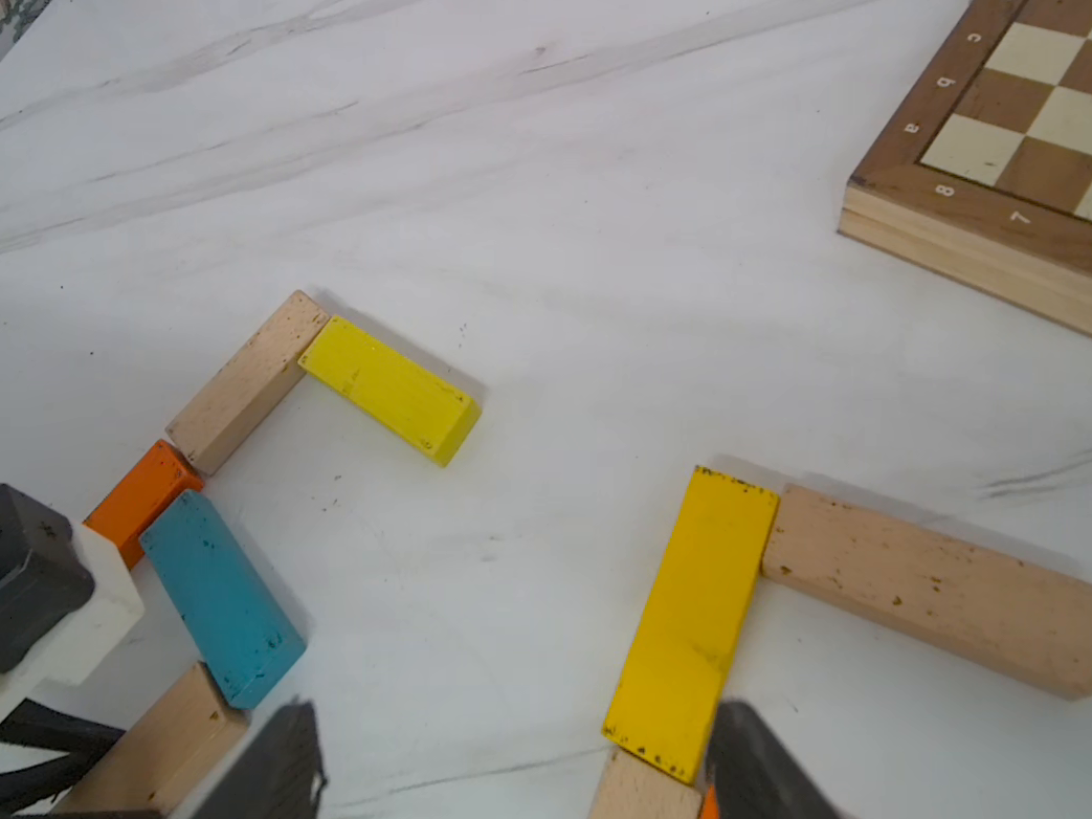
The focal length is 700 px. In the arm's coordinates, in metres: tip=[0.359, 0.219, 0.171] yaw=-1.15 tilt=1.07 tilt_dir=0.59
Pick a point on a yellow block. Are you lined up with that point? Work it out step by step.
Yellow block: pixel (693, 617)
Spot straight below the gripper: (644, 801)
Error right in the image ≈ 0.021 m
Error up in the image ≈ 0.049 m
Image right, in the arm's axes = (cos(yaw), sin(yaw)) = (cos(-1.15), sin(-1.15)) = (0.408, -0.913)
Image up, in the arm's axes = (-sin(yaw), cos(yaw)) = (0.913, 0.408)
Move = error right · image right + error up · image up = 0.021 · (0.408, -0.913) + 0.049 · (0.913, 0.408) = (0.053, 0.001) m
Target = tip + move = (0.359, 0.219) + (0.053, 0.001) = (0.412, 0.220) m
Length of the move = √(0.053² + 0.001²) = 0.053 m
Lined up (within 0.02 m)? 0.053 ≥ 0.02, so no
